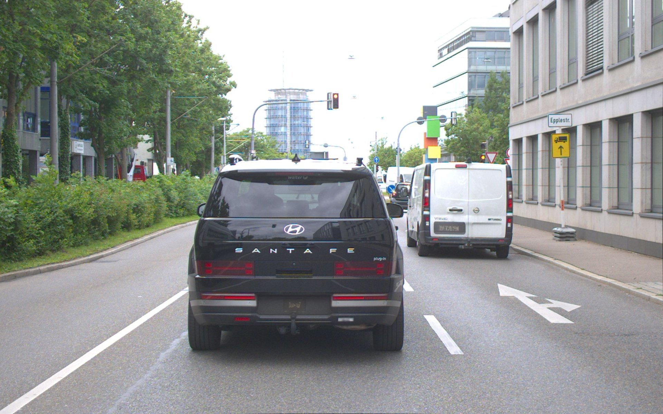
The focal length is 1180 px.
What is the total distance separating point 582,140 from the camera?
31067 millimetres

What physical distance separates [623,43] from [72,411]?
798 inches

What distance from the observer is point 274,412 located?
8.00 meters

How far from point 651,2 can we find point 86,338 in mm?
15378

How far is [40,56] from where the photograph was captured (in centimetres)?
4162

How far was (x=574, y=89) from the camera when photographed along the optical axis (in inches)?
1212

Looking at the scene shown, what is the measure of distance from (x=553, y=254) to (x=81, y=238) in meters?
9.92

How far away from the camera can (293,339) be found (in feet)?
30.4

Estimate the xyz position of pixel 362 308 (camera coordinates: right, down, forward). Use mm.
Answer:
(260, 826, 9272)

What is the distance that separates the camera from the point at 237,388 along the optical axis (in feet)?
28.9

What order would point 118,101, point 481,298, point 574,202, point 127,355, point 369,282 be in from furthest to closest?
point 118,101 > point 574,202 > point 481,298 > point 127,355 > point 369,282

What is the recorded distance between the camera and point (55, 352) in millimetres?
10801

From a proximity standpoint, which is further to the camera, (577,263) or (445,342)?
(577,263)

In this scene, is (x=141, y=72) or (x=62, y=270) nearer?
(x=62, y=270)

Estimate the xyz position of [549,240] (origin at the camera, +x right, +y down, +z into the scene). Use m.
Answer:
(5.45, 0.92, 29.33)

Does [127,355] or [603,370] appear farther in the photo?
[127,355]

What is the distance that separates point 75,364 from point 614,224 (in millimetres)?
18252

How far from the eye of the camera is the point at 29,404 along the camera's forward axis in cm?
830

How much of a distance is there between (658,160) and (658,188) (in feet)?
1.79

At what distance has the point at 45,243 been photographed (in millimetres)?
22416

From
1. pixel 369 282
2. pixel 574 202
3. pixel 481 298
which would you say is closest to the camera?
pixel 369 282

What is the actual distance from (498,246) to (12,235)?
30.3 feet

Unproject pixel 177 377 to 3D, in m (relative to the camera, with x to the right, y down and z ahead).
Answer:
(-1.19, 1.36, 9.29)
